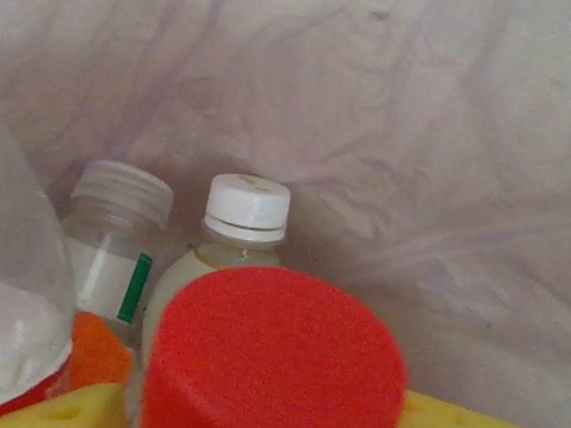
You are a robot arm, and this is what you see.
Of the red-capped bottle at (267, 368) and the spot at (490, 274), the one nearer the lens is the red-capped bottle at (267, 368).
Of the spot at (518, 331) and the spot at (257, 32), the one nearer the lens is the spot at (257, 32).
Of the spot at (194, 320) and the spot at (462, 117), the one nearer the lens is the spot at (194, 320).
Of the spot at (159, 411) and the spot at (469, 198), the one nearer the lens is the spot at (159, 411).
